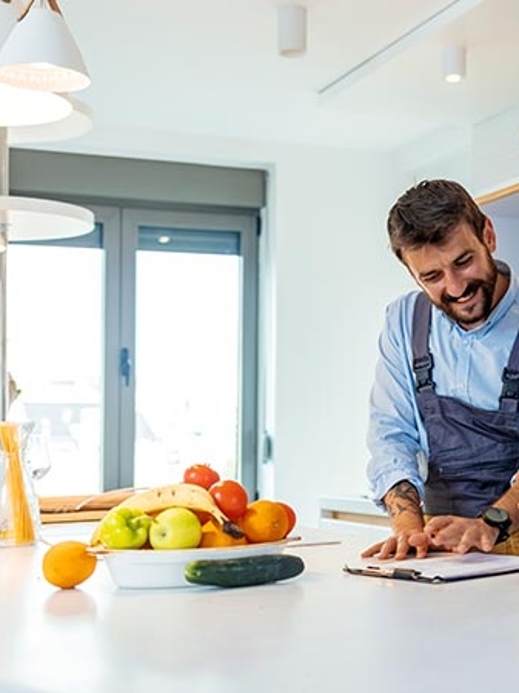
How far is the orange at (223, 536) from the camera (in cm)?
161.6
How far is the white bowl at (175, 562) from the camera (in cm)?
153.8
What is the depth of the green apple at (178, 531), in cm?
156.0
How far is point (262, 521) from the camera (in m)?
1.65
